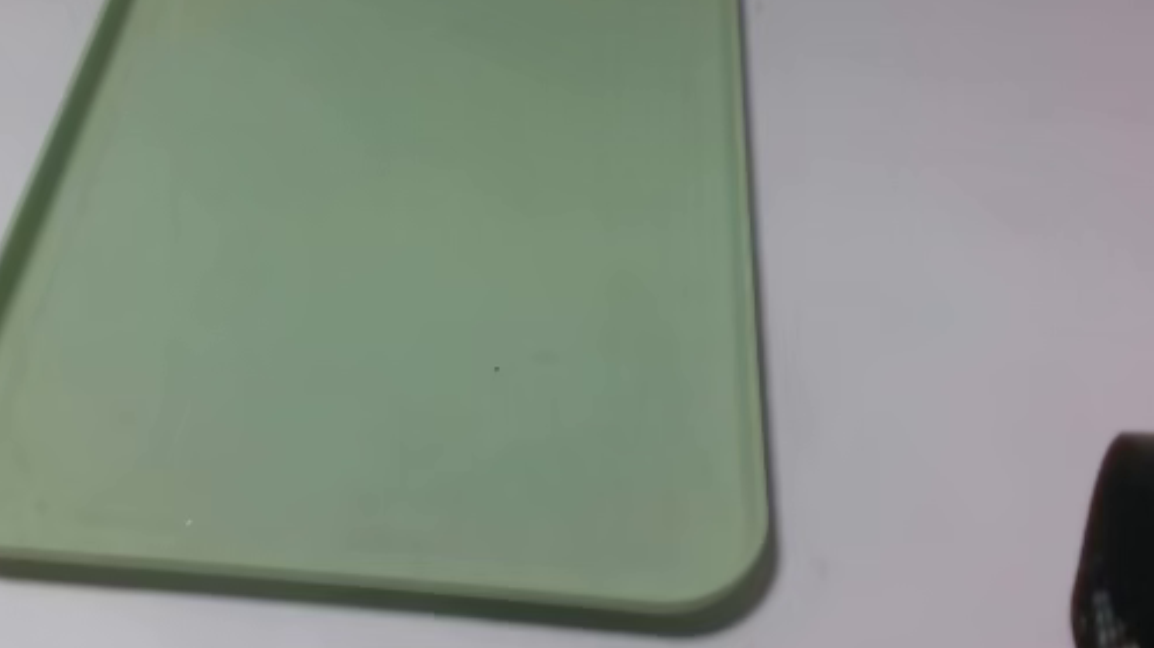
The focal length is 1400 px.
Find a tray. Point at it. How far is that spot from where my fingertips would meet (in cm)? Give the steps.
Where the fingertips would meet: at (485, 560), depth ≈ 12.4 cm
Tray: at (386, 233), depth ≈ 52.3 cm
Forward = object depth - fingertip depth = 52.3 - 12.4 = 39.9 cm
Right of the fingertips ≈ -2.6 cm
Down from the fingertips ≈ -2.4 cm
Total distance = √(forward² + right² + down²) = √(39.9² + (-2.6)² + (-2.4)²) = 40.1 cm
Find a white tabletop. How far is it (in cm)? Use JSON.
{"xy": [946, 233], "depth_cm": 52.4}
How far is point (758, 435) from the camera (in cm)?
45.6
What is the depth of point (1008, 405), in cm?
47.2
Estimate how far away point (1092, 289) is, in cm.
50.5
